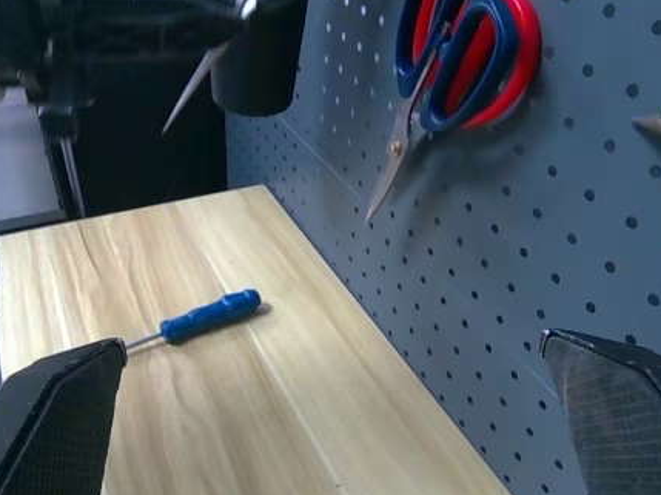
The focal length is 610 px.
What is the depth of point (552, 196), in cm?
28.4
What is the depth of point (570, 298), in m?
0.290
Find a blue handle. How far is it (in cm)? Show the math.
Location: (233, 307)
Endpoints: (163, 335), (259, 297)
Size in the image = √((259 − 163)² + (335 − 297)²) = 103 px
Physical size ≈ 8.5 cm
Distance from the camera = focal length × physical size / size in the image = 610 × 8.5 / 103 = 50.3 cm
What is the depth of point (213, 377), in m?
0.452
